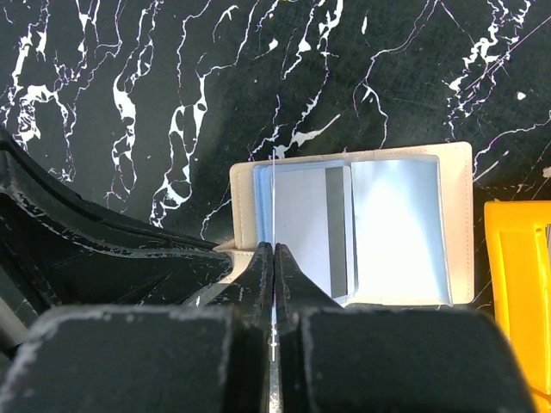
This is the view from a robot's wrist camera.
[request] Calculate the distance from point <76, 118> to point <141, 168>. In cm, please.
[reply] 7 cm
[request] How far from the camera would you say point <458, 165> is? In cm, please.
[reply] 21 cm
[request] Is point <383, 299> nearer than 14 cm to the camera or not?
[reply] no
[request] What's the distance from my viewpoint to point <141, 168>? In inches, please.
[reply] 10 in
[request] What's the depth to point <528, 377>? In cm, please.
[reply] 18 cm
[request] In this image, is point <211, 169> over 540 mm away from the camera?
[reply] no
